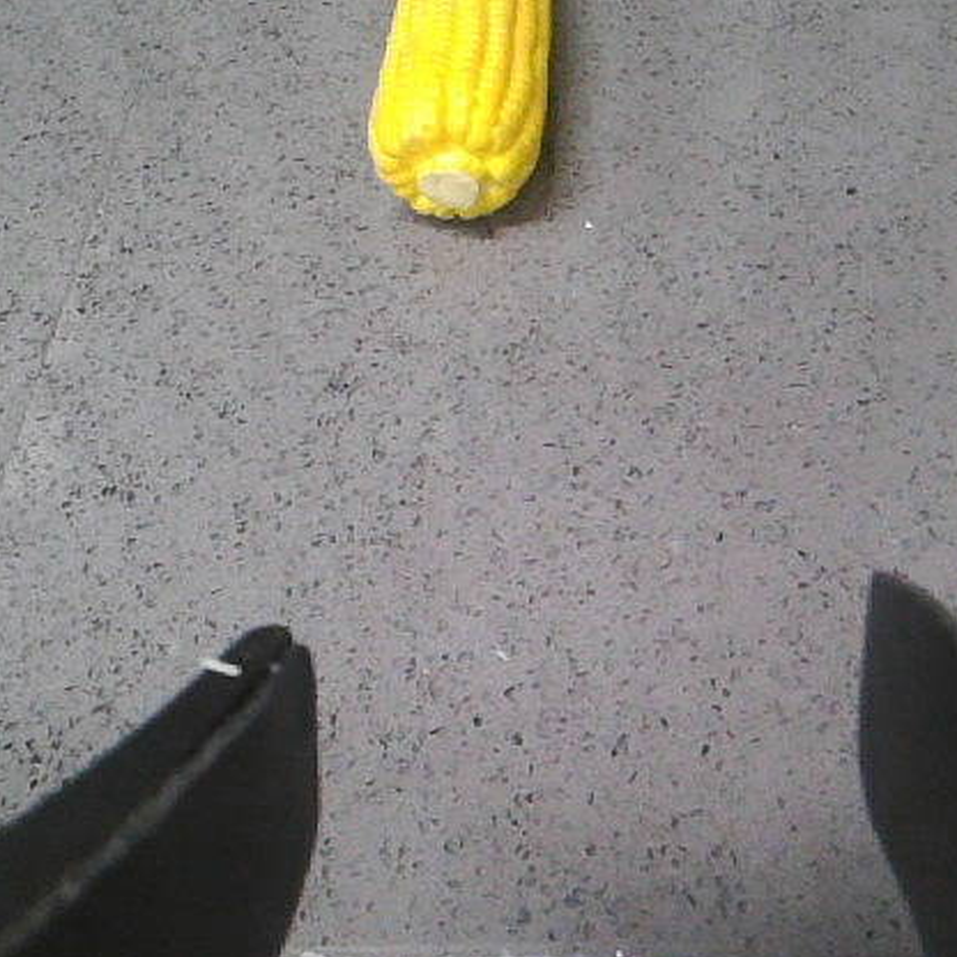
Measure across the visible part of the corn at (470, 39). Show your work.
Real span ≈ 4.9 cm
Edge pixels: (393, 24), (551, 55)
Apparent span = √((551 − 393)² + (55 − 24)²) = 161 px
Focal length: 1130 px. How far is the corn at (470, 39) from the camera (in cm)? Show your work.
Distance from the camera = focal length × real span ÷ apparent span = 1130 × 4.9 ÷ 161 = 34.4 cm
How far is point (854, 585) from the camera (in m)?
0.28
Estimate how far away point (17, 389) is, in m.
0.32
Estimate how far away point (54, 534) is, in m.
0.29
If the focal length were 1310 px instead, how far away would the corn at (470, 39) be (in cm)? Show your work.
Distance from the camera = focal length × real span ÷ apparent span = 1310 × 4.9 ÷ 161 = 39.9 cm
